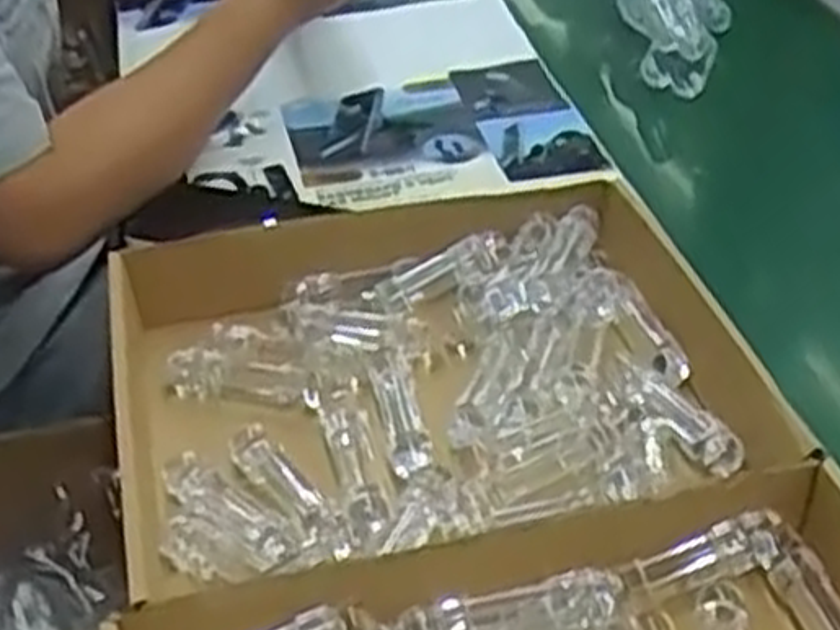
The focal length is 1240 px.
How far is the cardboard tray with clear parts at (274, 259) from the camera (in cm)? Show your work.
Opposite edges: (125, 570), (804, 423)
True size: about 36.0 cm
Size in the image = sqrt((804 - 125)^2 + (570 - 423)^2) = 695 px
Depth = focal length * true size / size in the image = 1240 * 36.0 / 695 = 64.2 cm
